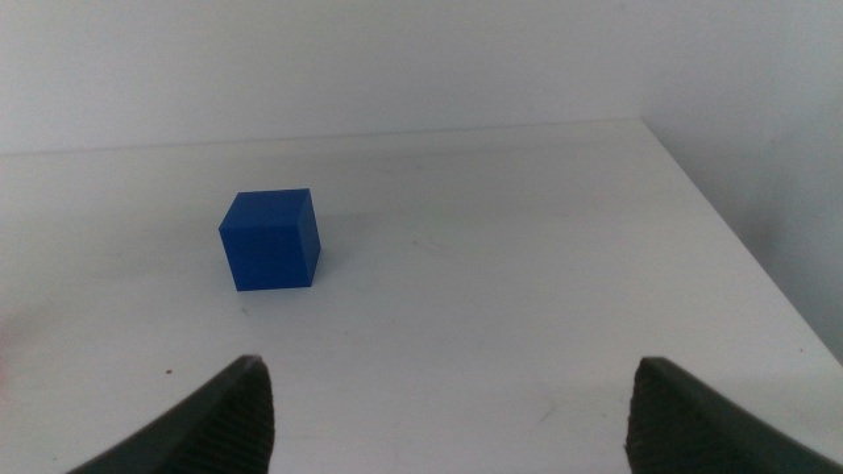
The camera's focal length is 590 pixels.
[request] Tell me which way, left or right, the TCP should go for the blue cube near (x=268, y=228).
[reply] left
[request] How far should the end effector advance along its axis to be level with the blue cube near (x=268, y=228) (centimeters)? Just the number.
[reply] 25.9
